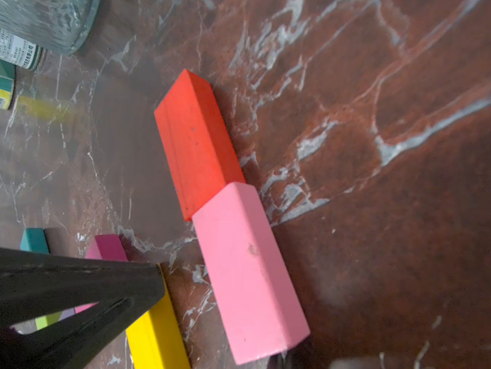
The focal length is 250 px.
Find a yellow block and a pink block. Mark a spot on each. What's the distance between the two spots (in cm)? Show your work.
Yellow block: pixel (160, 358), depth ≈ 12.3 cm
Pink block: pixel (265, 322), depth ≈ 8.6 cm
Gap across the image ≈ 6.3 cm
Depth gap = 12.3 - 8.6 = 3.7 cm
Total distance = sqrt(gap across the image^2 + depth gap^2) = sqrt(6.3^2 + 3.7^2) = 7.3 cm
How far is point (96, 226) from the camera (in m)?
0.198
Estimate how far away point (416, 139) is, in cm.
7.5
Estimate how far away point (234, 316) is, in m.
0.095
